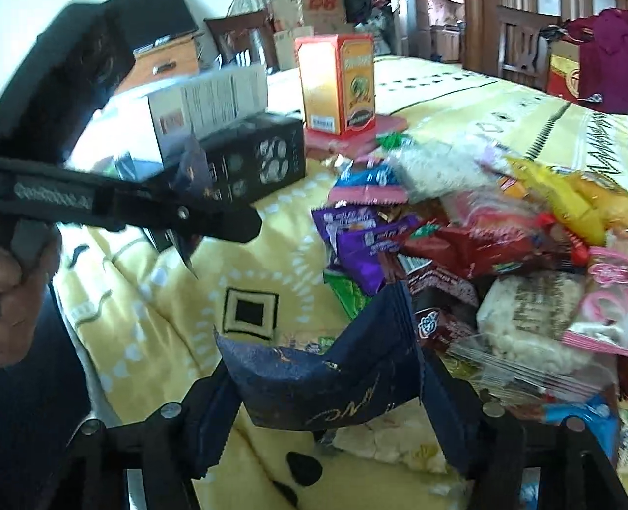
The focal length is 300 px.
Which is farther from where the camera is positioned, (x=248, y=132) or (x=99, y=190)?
(x=248, y=132)

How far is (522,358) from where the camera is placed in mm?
108

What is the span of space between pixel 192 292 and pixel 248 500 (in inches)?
5.65

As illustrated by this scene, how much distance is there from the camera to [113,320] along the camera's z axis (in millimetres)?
210

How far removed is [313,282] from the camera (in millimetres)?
213

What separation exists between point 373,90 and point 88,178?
1.276 feet

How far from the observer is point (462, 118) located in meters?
0.451

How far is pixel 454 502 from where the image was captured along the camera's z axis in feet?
0.274

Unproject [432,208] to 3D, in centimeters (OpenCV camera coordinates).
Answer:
(8.8, -3.6, 21.1)

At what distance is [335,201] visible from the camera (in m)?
0.244

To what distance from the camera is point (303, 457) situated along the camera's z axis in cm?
11.3

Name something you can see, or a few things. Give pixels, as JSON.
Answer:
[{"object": "dark navy packet", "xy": [334, 369]}]

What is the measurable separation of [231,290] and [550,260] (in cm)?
20.4

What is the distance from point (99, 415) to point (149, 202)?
0.556 feet

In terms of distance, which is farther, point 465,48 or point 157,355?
point 465,48

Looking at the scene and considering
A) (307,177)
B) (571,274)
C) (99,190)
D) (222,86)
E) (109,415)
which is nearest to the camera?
(99,190)

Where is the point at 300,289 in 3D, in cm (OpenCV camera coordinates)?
(-0.9, 2.4, 20.8)

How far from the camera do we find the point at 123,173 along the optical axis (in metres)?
0.235
